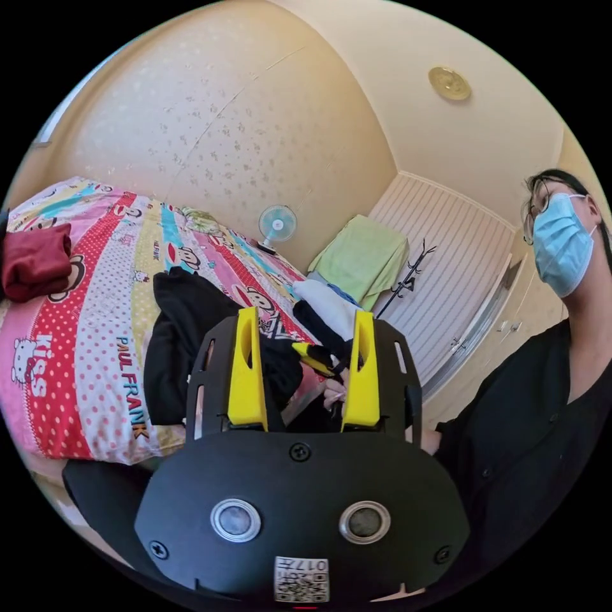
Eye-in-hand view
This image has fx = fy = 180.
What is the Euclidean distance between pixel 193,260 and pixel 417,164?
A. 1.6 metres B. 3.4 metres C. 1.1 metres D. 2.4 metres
B
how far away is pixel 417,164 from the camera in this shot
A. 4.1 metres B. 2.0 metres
B
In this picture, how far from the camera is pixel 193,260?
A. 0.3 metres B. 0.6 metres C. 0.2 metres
B
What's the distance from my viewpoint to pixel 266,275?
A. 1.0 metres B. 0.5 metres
A
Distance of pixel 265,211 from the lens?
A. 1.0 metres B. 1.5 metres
B
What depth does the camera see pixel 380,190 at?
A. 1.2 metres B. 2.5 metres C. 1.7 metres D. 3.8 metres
B
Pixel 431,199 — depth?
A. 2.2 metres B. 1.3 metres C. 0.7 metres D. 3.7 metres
A
